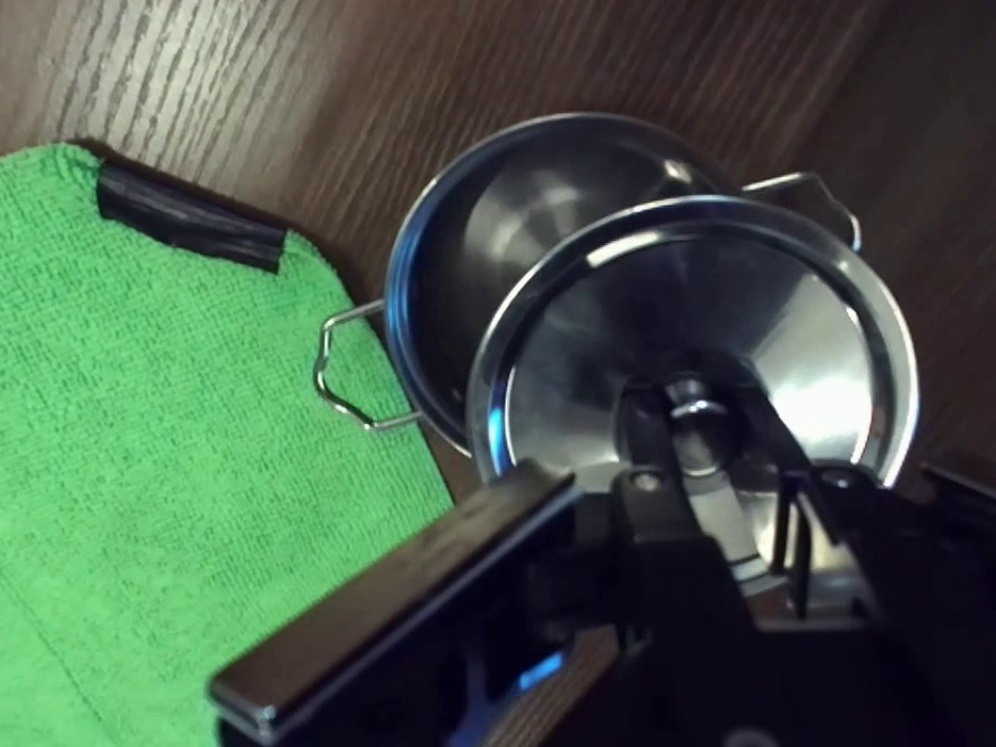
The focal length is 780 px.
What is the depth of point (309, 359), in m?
0.23
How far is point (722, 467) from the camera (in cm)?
17.0
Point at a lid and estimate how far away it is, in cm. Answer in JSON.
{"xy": [705, 279], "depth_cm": 16.9}
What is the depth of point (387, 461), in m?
0.24
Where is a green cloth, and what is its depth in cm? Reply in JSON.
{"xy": [142, 494], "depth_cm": 24.7}
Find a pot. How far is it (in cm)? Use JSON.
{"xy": [572, 167], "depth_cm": 20.4}
